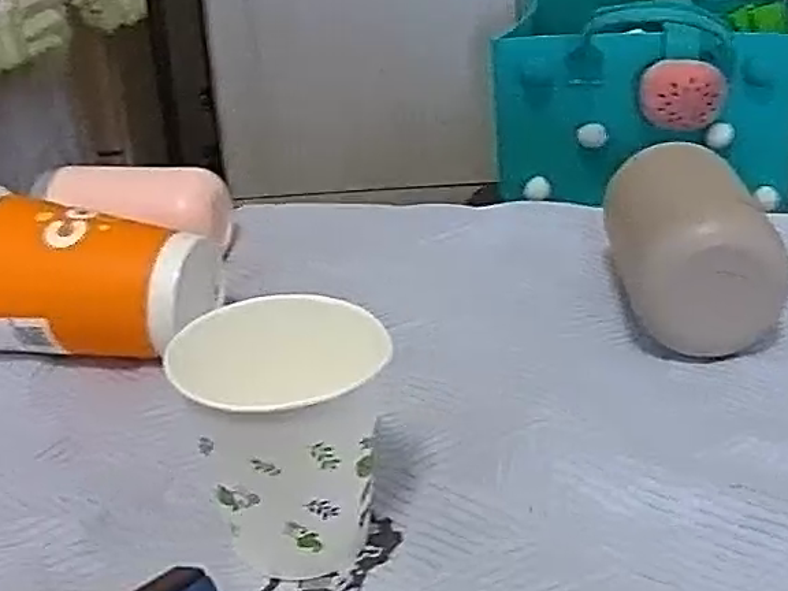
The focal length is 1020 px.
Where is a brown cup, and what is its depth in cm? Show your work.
Position in the image: (698, 270)
Edge pixels: (613, 280), (773, 223)
Size in the image = √((773 - 613)² + (280 - 223)²) = 170 px
Actual size ≈ 7.9 cm
Depth = focal length · actual size / size in the image = 1020 · 7.9 / 170 = 47.4 cm
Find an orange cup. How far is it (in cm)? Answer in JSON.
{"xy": [69, 277], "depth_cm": 43.5}
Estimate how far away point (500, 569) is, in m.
0.346
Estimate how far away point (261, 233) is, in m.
0.590
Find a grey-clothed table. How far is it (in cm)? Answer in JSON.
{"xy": [698, 495], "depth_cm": 38.0}
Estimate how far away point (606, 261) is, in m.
0.560
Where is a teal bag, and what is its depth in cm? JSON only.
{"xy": [650, 99], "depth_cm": 89.8}
